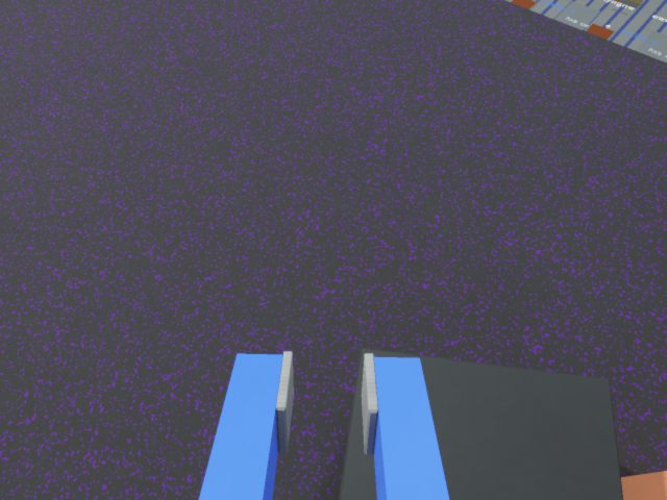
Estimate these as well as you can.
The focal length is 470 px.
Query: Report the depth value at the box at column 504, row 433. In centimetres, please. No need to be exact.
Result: 18
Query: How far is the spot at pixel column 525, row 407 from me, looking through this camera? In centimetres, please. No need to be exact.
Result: 18
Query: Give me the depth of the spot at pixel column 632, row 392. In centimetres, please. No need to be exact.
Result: 26
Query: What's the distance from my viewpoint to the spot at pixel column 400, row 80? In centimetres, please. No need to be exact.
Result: 40
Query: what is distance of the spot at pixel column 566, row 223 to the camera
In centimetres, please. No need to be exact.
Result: 32
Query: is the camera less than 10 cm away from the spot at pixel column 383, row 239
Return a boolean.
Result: false
